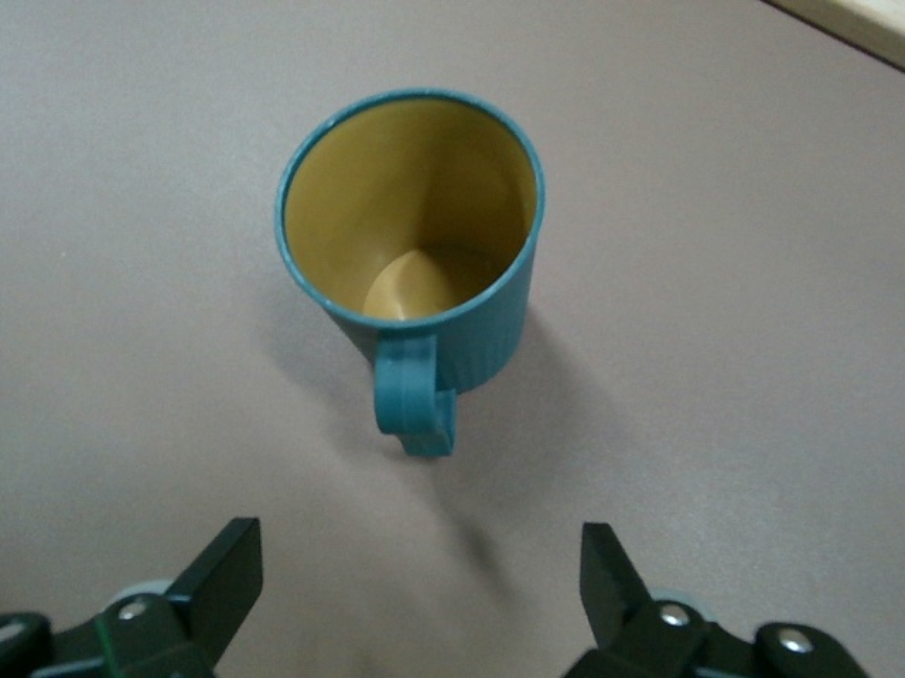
Question: What is the two-direction offset between the gripper axis and the cup at (410,212)? (in inches) Leave out the unit. Positive means right and up.
Answer: -0.4, +4.4

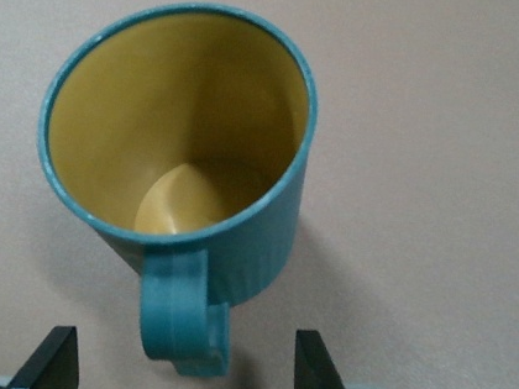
Question: What is the two-direction offset between the gripper axis and the cup at (178,119)? (in inches) Leave out the unit. Use signs: + is right and up.
Answer: -0.2, +3.4

